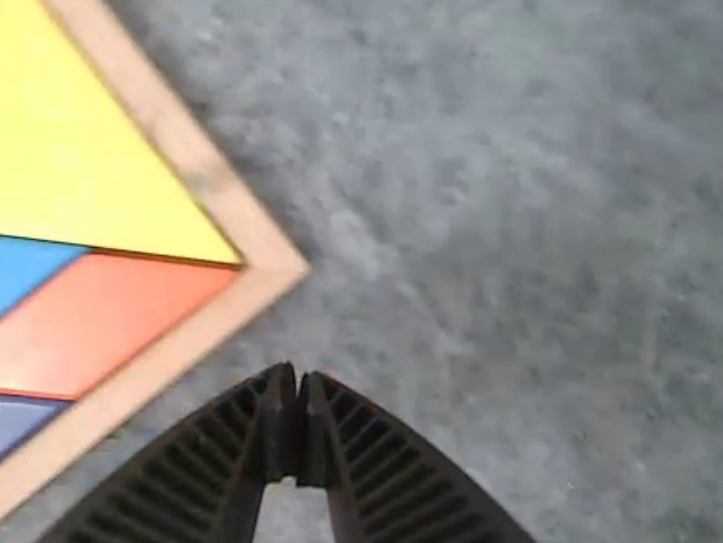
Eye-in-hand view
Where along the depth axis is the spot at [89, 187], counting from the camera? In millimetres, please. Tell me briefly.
Looks like 166 mm.

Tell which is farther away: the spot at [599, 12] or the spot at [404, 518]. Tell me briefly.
The spot at [599, 12], I'd say.

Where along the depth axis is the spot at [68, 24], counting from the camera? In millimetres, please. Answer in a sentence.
The depth is 163 mm.

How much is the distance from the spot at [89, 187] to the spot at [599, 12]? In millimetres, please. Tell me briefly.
Estimated: 130 mm.

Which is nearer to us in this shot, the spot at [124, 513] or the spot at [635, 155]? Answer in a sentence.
The spot at [124, 513] is closer.

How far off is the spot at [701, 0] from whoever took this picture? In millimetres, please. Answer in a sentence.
It's roughly 183 mm from the lens.

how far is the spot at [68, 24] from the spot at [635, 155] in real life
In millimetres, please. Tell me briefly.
Somewhere around 139 mm.

